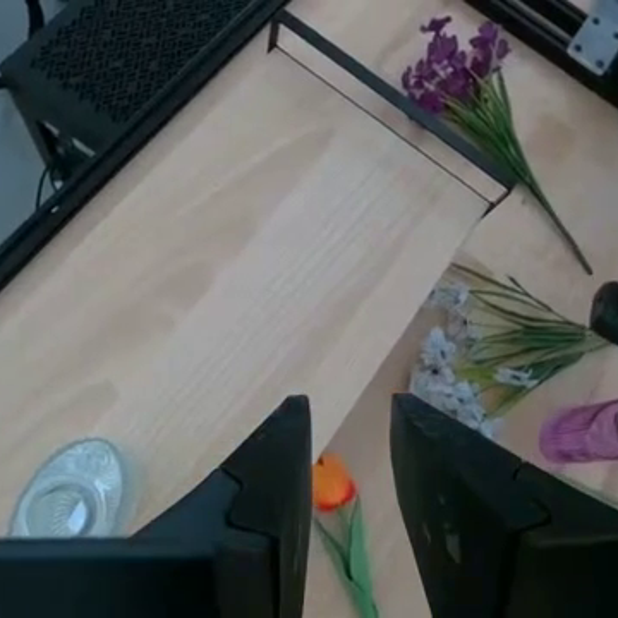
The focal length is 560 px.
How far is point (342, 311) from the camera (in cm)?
36.2
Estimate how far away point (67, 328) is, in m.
0.327
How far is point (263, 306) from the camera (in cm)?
35.3
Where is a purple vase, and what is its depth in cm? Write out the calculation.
Position in the image: (582, 436)
Edges: (592, 404), (596, 461)
Size in pixels = √((596 − 592)² + (461 − 404)²) = 57 px
Real size ≈ 4.9 cm
Depth = focal length × real size / size in pixels = 560 × 4.9 / 57 = 48.1 cm
